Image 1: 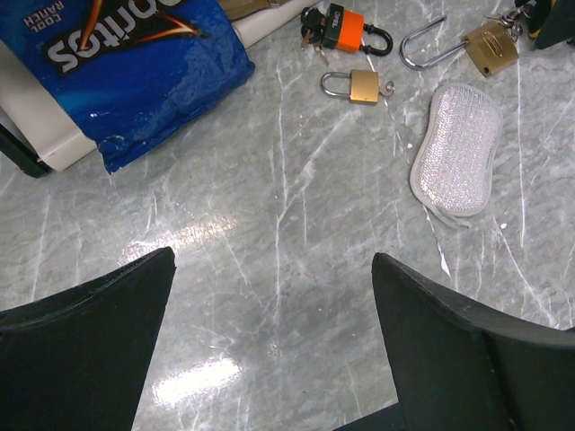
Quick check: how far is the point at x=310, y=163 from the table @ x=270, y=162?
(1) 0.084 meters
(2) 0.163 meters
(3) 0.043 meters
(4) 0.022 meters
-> (3) 0.043 meters
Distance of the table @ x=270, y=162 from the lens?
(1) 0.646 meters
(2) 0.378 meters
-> (2) 0.378 meters
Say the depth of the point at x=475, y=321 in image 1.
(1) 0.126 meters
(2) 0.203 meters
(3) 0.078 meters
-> (3) 0.078 meters
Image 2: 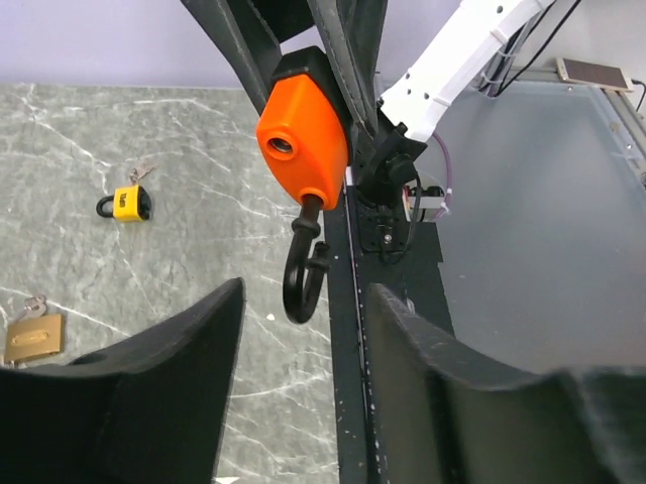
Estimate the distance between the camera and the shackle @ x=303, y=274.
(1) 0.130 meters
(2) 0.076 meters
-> (1) 0.130 meters
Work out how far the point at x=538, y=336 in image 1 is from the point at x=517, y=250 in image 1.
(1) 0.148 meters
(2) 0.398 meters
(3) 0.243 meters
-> (2) 0.398 meters
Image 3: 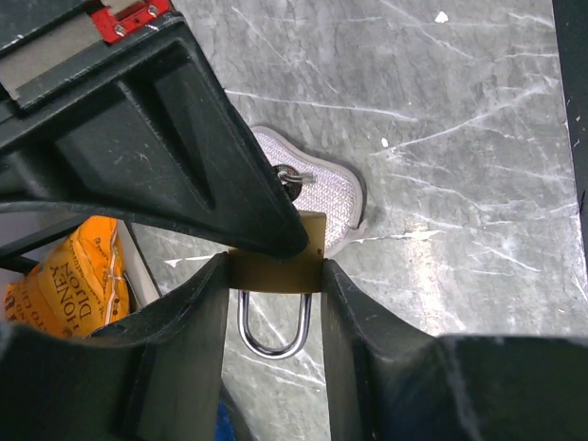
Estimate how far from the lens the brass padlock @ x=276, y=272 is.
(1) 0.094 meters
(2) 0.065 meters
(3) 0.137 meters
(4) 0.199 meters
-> (3) 0.137 meters
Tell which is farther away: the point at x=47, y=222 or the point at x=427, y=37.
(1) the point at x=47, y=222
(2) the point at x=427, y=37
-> (1) the point at x=47, y=222
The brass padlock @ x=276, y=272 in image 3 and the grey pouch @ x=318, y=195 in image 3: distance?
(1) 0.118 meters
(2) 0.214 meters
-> (2) 0.214 meters
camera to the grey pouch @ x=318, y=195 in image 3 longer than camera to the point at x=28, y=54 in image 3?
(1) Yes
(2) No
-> (1) Yes
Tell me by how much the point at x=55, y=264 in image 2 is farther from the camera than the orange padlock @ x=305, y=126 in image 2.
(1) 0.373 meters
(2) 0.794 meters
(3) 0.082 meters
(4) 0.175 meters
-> (1) 0.373 meters
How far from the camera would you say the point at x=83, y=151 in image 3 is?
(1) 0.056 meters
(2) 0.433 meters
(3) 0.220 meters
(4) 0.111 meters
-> (4) 0.111 meters
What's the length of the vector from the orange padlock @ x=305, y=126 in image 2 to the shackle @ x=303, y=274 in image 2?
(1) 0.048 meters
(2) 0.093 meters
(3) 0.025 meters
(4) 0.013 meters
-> (1) 0.048 meters
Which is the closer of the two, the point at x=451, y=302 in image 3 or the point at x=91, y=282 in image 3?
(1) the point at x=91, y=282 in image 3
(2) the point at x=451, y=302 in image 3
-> (2) the point at x=451, y=302 in image 3
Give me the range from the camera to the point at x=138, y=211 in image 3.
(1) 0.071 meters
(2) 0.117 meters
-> (2) 0.117 meters
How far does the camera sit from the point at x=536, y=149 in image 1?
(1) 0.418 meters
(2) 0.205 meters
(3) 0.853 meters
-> (1) 0.418 meters
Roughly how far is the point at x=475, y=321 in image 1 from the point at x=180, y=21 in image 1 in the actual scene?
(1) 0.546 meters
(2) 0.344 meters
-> (2) 0.344 meters
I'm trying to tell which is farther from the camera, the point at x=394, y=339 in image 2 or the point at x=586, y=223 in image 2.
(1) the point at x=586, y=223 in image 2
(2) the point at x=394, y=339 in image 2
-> (1) the point at x=586, y=223 in image 2
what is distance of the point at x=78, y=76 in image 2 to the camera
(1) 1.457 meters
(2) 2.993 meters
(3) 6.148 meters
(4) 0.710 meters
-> (4) 0.710 meters
